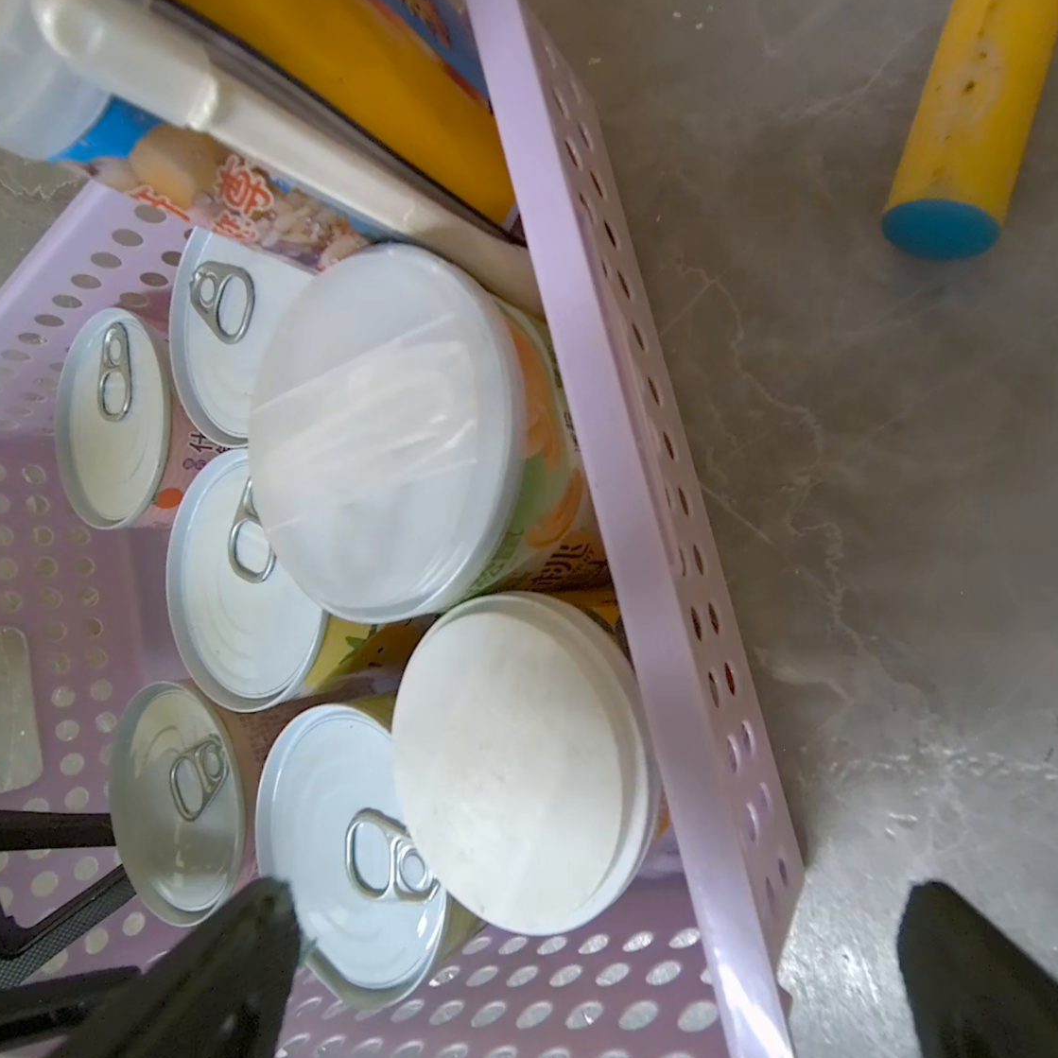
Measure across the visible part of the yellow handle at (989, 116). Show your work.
Physical span: about 2.5 cm
Edge pixels: (921, 97), (1031, 129)
Apparent span = sqrt((1031 - 921)^2 + (129 - 97)^2) = 115 px
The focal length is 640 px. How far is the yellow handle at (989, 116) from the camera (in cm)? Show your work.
Distance from the camera = focal length * physical span / apparent span = 640 * 2.5 / 115 = 13.9 cm
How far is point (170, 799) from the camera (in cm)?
22.6
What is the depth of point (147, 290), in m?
0.24
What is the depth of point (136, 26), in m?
0.09
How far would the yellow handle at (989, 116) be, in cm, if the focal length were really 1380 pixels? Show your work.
Distance from the camera = focal length * physical span / apparent span = 1380 * 2.5 / 115 = 30.0 cm
